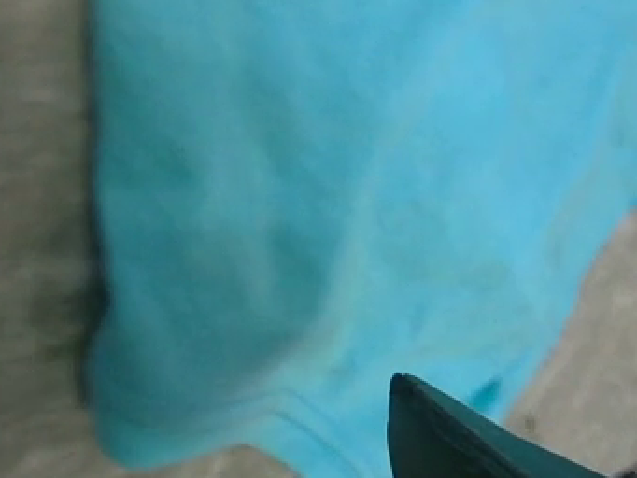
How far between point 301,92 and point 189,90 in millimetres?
29

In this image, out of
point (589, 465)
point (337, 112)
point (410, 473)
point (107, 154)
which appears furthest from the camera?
point (589, 465)

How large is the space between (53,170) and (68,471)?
79 millimetres

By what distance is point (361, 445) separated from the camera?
25.0 cm

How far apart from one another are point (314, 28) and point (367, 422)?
0.437ft

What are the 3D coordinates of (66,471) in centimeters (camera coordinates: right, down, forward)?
(-6.4, 6.0, 17.7)

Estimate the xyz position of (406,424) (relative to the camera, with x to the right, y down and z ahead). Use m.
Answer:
(0.016, 0.034, 0.136)

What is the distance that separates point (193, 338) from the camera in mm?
172

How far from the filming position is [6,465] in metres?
0.16

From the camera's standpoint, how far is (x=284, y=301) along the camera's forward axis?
0.620 feet

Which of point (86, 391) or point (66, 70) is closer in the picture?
point (66, 70)

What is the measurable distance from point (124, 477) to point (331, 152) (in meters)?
0.10

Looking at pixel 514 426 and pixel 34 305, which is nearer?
pixel 34 305

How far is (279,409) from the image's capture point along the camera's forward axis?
219 millimetres

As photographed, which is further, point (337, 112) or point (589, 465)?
point (589, 465)

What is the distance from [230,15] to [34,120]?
4.8cm

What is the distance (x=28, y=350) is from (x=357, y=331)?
0.333 ft

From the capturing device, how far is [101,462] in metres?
0.18

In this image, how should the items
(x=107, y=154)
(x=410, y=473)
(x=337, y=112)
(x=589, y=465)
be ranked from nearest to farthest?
(x=410, y=473), (x=107, y=154), (x=337, y=112), (x=589, y=465)

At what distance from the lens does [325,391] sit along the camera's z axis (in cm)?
22.9

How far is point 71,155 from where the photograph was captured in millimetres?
155

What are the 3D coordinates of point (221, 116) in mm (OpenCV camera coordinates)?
(-22, -27, 166)

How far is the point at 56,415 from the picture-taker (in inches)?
6.70
